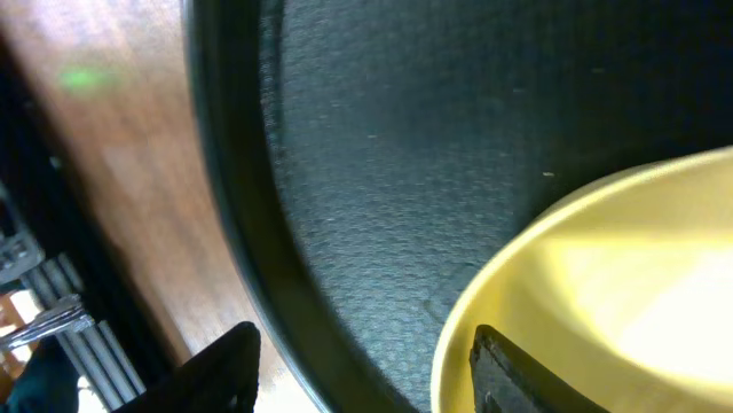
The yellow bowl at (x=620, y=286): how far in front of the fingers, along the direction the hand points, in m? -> 0.014 m
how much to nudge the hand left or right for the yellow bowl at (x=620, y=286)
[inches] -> right 2.9 in
